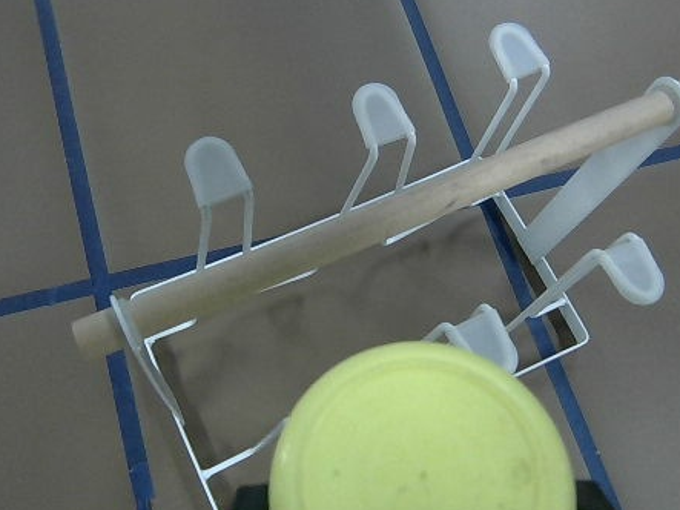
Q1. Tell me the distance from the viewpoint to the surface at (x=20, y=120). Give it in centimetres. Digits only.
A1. 44

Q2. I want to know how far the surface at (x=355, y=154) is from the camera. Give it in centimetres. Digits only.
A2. 46

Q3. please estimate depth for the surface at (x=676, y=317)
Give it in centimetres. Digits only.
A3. 44

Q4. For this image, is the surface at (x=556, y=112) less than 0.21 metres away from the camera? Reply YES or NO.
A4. NO.

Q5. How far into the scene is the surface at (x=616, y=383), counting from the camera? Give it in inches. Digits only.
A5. 16

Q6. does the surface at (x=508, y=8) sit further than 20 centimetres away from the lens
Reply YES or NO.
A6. YES.

